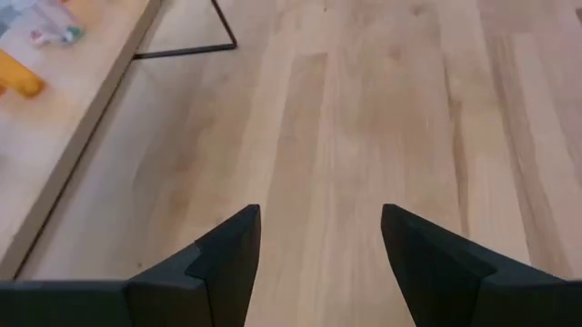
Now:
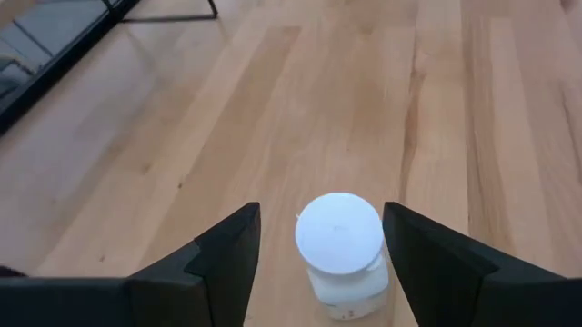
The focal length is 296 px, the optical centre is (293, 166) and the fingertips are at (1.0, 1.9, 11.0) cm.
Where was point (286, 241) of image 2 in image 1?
[371, 281]
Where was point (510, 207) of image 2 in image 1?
[563, 235]
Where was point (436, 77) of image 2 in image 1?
[473, 103]
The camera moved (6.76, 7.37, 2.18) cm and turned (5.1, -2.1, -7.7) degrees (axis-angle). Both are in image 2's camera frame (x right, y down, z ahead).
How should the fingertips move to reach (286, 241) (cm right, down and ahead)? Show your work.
In image 1: (371, 281)
Lens distortion: small
Without the rotation = (371, 281) rotated by (-5.1, 2.1, 7.7) degrees = (367, 325)
Parallax in y = 325 - 241 = 84 px
Pixels from centre = 325 - 166 = 159 px
Depth = (focal length * move down - pixels from centre * move ahead) / parallax = (296 * 7.37 - 159 * 2.18) / 84 = (2181.52 - 346.62) / 84 = 1834.9 / 84 = 21.8 cm
Right of the camera = (x - centre x) * depth / focal length = (286 - 293) * 21.8 / 296 = -0.5 cm
Down from the camera = (y - centre y) * depth / focal length = (241 - 166) * 21.8 / 296 = 5.5 cm
From the fingertips = (right, down, depth) - fingertips = (-0.5, 5.5, 21.8) - (1.0, 1.9, 11.0) = (-1.5, 3.6, 10.8) cm
Between the fingers? no
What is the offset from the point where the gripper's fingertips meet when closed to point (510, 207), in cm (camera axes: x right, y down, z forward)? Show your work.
In image 1: (563, 235)
Lens distortion: small
Without the rotation = (563, 235) rotated by (-5.1, 2.1, 7.7) degrees = (578, 306)
Parallax in y = 306 - 207 = 99 px
Pixels from centre = 306 - 166 = 140 px
Depth = (focal length * move down - pixels from centre * move ahead) / parallax = (296 * 7.37 - 140 * 2.18) / 99 = (2181.52 - 305.2) / 99 = 1876.32 / 99 = 19.0 cm
Right of the camera ≈ 14.2 cm
Down from the camera ≈ 2.7 cm
From the fingertips = (right, down, depth) - fingertips = (14.2, 2.7, 19.0) - (1.0, 1.9, 11.0) = (13.2, 0.8, 8.0) cm
Between the fingers? no
